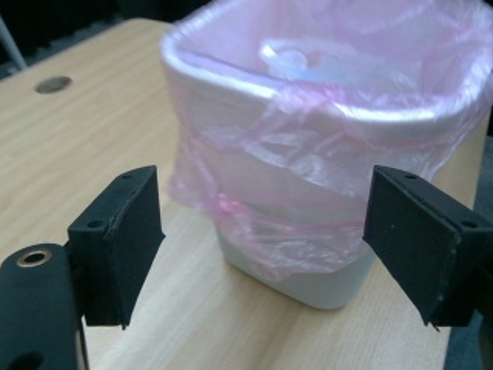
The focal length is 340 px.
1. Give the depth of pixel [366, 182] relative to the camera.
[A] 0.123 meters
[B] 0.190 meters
A
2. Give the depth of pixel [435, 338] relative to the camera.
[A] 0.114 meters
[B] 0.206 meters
B
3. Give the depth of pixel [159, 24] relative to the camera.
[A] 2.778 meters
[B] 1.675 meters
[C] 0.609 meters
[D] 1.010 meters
C
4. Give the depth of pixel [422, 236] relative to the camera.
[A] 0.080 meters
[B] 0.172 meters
A
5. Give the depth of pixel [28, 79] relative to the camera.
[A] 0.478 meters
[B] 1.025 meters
A
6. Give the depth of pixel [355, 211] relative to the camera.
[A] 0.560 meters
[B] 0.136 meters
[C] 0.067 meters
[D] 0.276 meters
B
